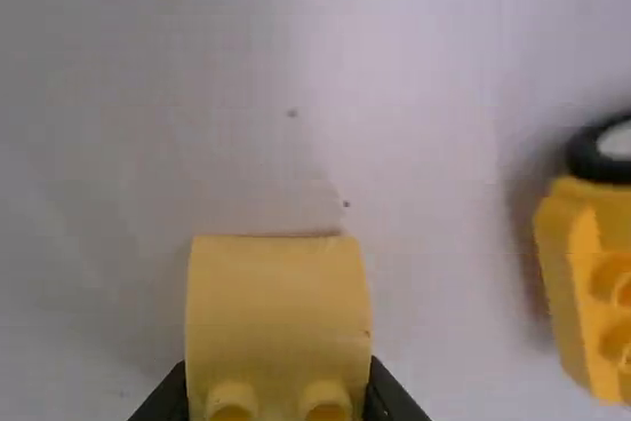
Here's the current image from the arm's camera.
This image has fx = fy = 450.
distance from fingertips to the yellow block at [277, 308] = 2.9 centimetres.
